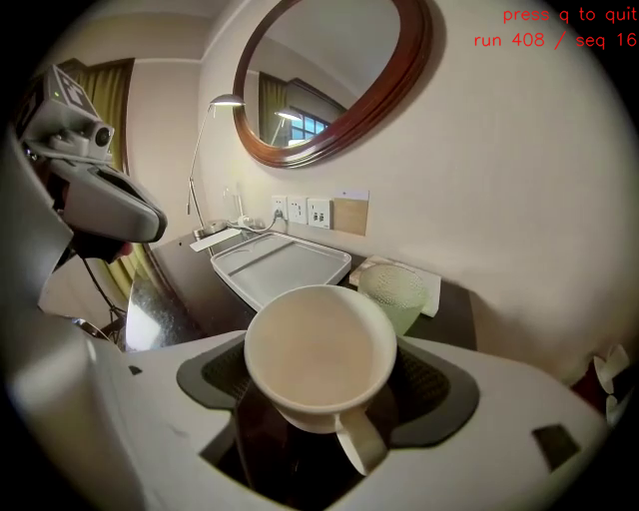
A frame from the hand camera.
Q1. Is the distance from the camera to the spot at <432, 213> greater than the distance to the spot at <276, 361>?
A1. Yes

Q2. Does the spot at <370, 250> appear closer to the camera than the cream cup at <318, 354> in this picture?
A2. No

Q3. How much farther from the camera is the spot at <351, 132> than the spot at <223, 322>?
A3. 6.6 centimetres

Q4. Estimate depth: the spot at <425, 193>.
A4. 26.4 centimetres

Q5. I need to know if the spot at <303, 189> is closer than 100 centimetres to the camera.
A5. Yes

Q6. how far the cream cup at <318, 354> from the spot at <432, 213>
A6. 33.6 centimetres

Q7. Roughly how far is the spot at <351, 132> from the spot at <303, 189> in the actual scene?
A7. 22.3 centimetres

